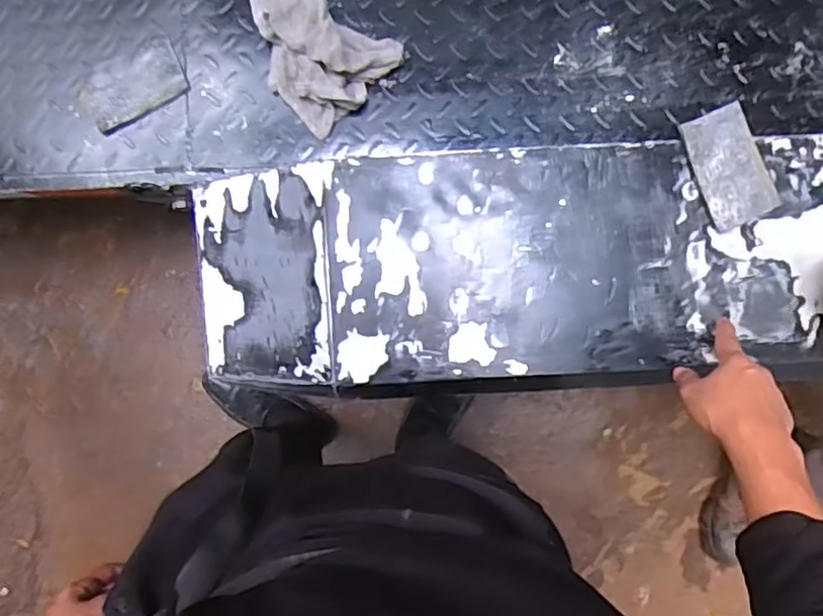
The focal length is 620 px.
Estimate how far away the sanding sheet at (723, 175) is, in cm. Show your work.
Edge pixels: (705, 114), (751, 222)
Actual span ≈ 11.8 cm
Span in the image = sqrt((751 - 705)^2 + (222 - 114)^2) = 117 px
Distance = focal length * actual span / span in the image = 620 * 11.8 / 117 = 62.5 cm
